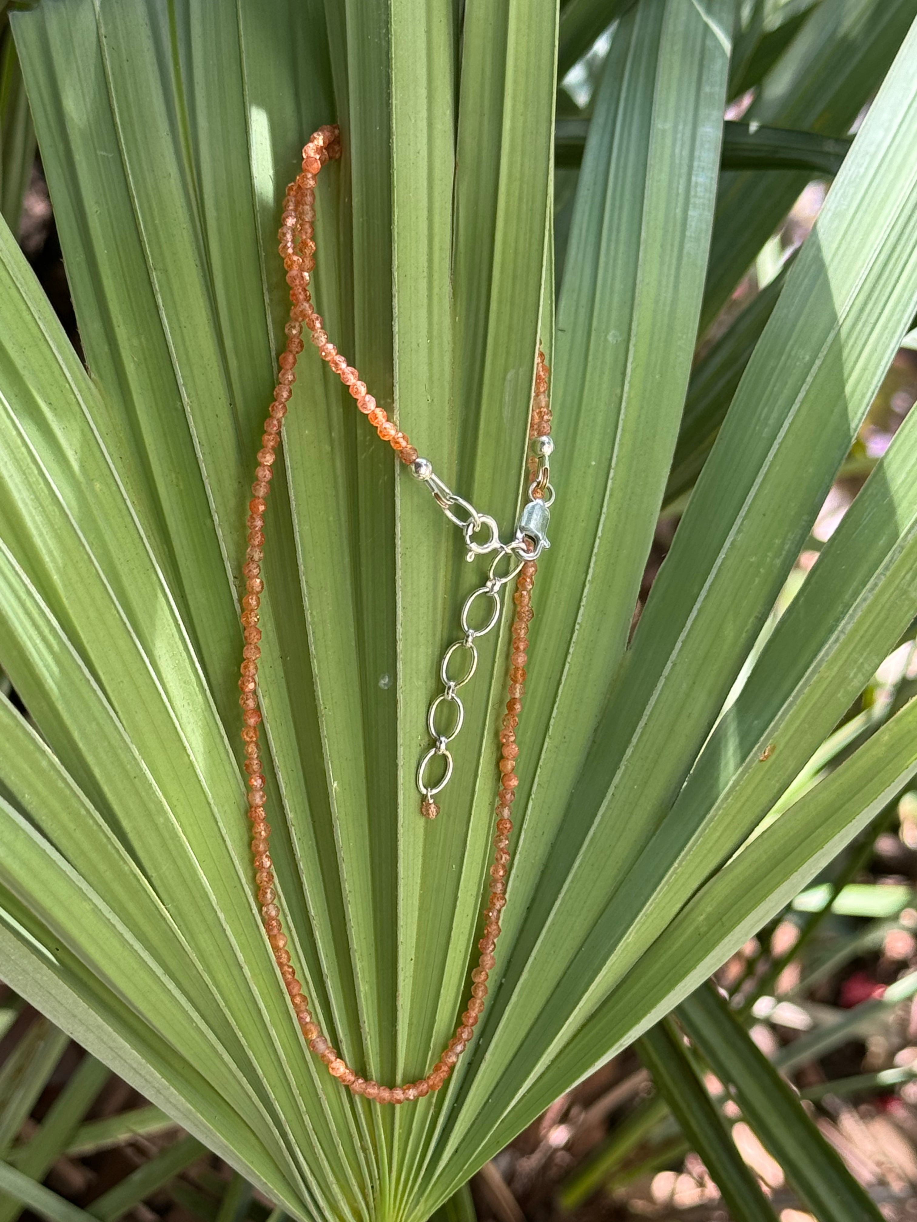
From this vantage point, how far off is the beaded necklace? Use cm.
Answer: 23.4
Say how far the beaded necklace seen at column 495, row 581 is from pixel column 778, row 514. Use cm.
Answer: 5.1
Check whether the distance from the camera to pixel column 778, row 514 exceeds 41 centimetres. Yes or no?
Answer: No
